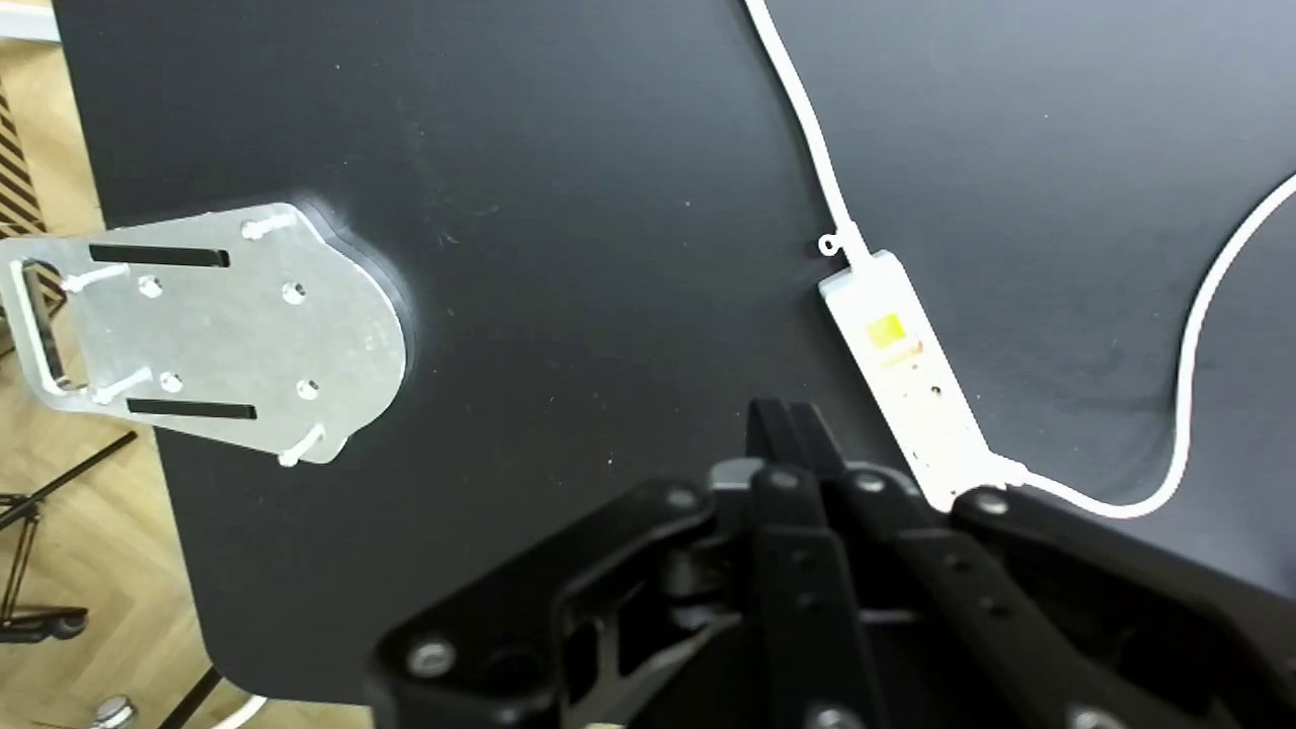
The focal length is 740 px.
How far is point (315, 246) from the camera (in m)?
0.49
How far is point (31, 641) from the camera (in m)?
1.58
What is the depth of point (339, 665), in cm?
64.3
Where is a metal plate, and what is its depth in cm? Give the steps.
Location: (233, 325)
Opposite edges: (22, 370), (401, 319)
Apparent size = √((401 - 22)² + (370 - 319)²) = 382 px
Physical size ≈ 28.5 cm
Depth = focal length · physical size / apparent size = 740 · 28.5 / 382 = 55.2 cm
